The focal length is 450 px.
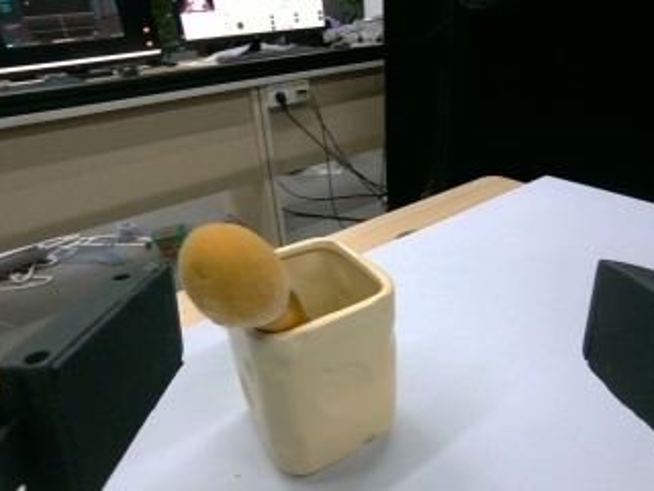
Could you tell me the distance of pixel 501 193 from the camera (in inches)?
25.33

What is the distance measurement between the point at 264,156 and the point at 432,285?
1411 mm

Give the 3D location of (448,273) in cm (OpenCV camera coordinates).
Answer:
(12.2, 2.8, 44.0)

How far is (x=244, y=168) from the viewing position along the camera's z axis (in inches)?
68.78

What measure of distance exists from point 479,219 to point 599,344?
1.602ft

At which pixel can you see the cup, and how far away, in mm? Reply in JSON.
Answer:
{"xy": [323, 377], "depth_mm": 222}

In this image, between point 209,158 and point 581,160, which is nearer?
point 581,160

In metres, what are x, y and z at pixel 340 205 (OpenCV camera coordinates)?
(0.069, -0.196, 2.181)

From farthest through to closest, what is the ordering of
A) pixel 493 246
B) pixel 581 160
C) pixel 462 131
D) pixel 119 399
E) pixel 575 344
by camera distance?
pixel 462 131, pixel 581 160, pixel 493 246, pixel 575 344, pixel 119 399

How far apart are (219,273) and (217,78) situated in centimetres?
119.8

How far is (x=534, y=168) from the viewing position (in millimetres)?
1094

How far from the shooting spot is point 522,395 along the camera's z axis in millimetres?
296

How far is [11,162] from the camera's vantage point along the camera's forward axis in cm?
133.6

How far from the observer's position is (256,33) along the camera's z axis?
191.5 centimetres

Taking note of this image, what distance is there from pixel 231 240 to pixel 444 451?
0.194 m

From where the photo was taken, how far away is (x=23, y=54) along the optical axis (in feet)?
5.441

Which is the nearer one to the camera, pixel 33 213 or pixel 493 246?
pixel 493 246

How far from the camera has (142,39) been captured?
1.831 meters
